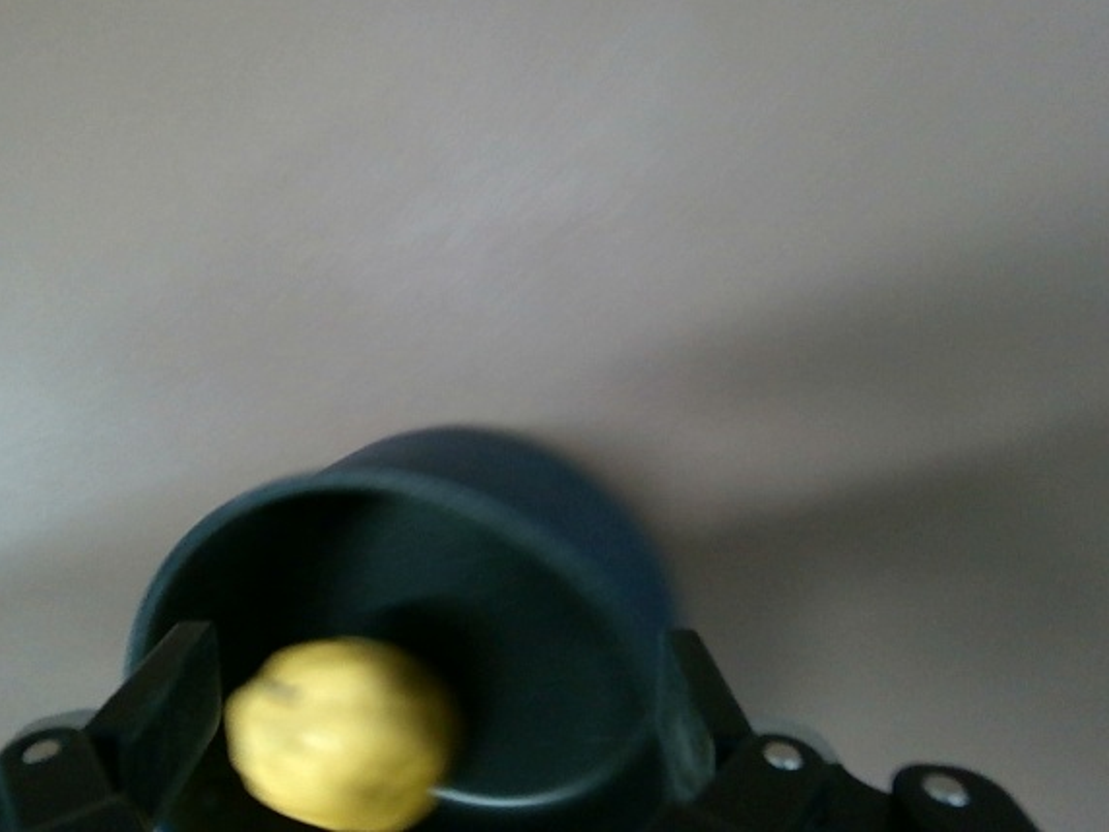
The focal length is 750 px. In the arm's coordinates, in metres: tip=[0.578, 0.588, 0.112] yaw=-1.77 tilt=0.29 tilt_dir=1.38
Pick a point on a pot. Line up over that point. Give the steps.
Pot: pixel (605, 580)
Spot straight below the gripper: (547, 502)
Error right in the image ≈ 0.029 m
Error up in the image ≈ -0.005 m
Image right, in the arm's axes = (cos(yaw), sin(yaw)) = (cos(-1.77), sin(-1.77)) = (-0.198, -0.980)
Image up, in the arm's axes = (-sin(yaw), cos(yaw)) = (0.980, -0.198)
Move = error right × image right + error up × image up = 0.029 × (-0.198, -0.980) + (-0.005) × (0.980, -0.198) = (-0.011, -0.027) m
New position = tip + move = (0.578, 0.588) + (-0.011, -0.027) = (0.567, 0.561) m
Length of the move = √((-0.011)² + (-0.027)²) = 0.029 m
Lined up already (within 0.02 m)? 0.029 ≥ 0.02, so no
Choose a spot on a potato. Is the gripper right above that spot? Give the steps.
Potato: pixel (338, 734)
Spot straight below the gripper: (547, 502)
Error right in the image ≈ -0.046 m
Error up in the image ≈ -0.051 m
Image right, in the arm's axes = (cos(yaw), sin(yaw)) = (cos(-1.77), sin(-1.77)) = (-0.198, -0.980)
Image up, in the arm's axes = (-sin(yaw), cos(yaw)) = (0.980, -0.198)
Move = error right × image right + error up × image up = -0.046 × (-0.198, -0.980) + (-0.051) × (0.980, -0.198) = (-0.041, 0.055) m
New position = tip + move = (0.578, 0.588) + (-0.041, 0.055) = (0.537, 0.643) m
Length of the move = √((-0.041)² + 0.055²) = 0.069 m
Lined up (within 0.02 m)? 0.069 ≥ 0.02, so no
